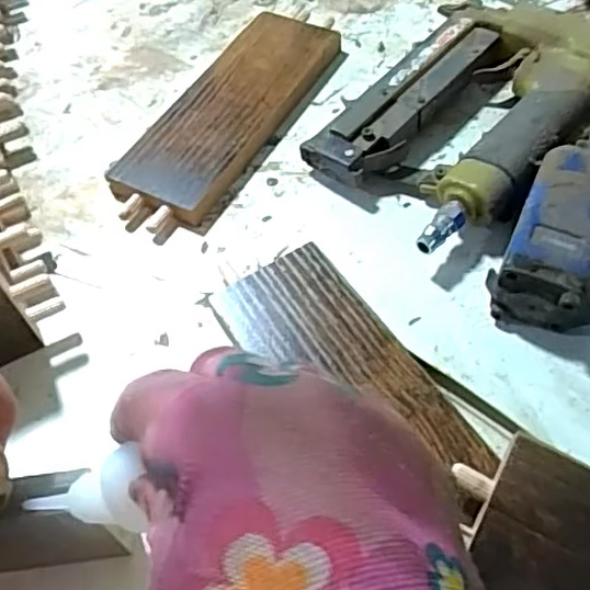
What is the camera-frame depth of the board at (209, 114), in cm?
44.2
